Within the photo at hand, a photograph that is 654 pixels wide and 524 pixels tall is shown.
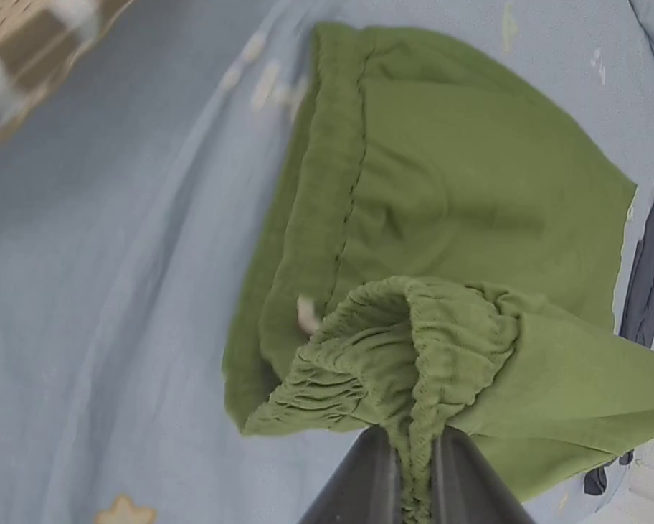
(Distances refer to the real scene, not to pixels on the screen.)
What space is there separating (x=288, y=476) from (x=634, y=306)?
59.5 centimetres

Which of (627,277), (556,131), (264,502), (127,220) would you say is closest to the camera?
(127,220)

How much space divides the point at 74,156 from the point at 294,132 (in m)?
0.102

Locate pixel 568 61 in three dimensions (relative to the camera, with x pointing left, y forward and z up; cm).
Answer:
(-24.8, 30.4, 21.4)

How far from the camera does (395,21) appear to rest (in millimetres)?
204

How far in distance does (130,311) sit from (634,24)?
0.749 m

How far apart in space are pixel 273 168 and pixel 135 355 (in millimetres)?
111

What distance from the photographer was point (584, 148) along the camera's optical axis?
0.326 metres

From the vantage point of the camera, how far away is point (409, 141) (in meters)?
0.196

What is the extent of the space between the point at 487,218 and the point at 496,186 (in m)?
0.023

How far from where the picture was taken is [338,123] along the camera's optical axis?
0.183 metres

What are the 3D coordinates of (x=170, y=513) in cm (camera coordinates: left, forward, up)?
(9.3, 18.5, -13.8)

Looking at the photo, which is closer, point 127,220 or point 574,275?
point 127,220

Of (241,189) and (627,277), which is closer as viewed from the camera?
(241,189)

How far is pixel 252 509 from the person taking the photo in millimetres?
208

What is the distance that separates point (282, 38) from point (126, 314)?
152 mm

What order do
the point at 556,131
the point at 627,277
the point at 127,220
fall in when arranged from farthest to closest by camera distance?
the point at 627,277 → the point at 556,131 → the point at 127,220

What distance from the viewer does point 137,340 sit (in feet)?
0.553

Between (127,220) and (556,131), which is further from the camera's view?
(556,131)

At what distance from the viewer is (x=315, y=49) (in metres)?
0.180

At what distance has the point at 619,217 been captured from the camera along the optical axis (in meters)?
0.401

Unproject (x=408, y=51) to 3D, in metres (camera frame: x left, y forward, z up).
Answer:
(-0.045, 0.202, 0.129)

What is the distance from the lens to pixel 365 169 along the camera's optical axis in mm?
186
